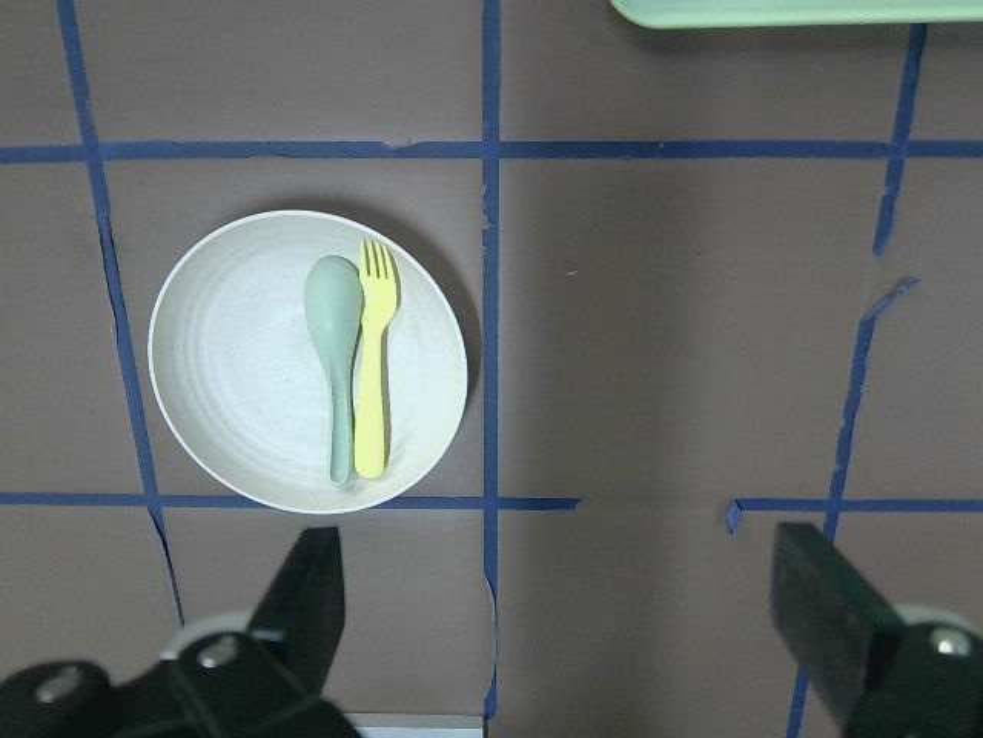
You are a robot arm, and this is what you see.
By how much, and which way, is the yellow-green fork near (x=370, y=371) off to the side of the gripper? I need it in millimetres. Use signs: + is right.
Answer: -103
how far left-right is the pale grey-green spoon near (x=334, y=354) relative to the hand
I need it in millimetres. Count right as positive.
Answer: -124
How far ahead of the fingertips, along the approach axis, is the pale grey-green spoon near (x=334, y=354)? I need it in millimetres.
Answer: 289
